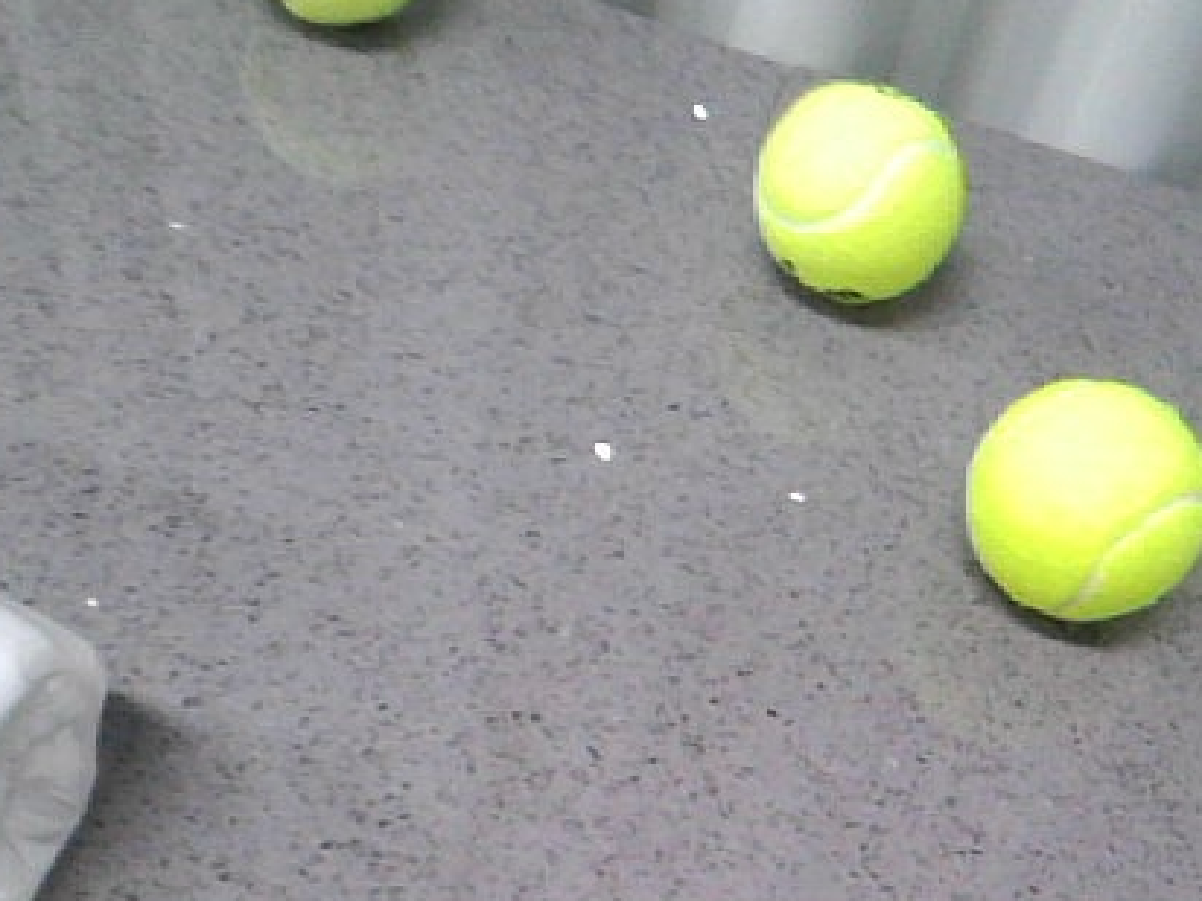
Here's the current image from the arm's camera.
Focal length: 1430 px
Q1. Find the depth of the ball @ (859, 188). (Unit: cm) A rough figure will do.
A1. ~44 cm

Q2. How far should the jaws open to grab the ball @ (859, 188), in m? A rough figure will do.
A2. ~0.07 m

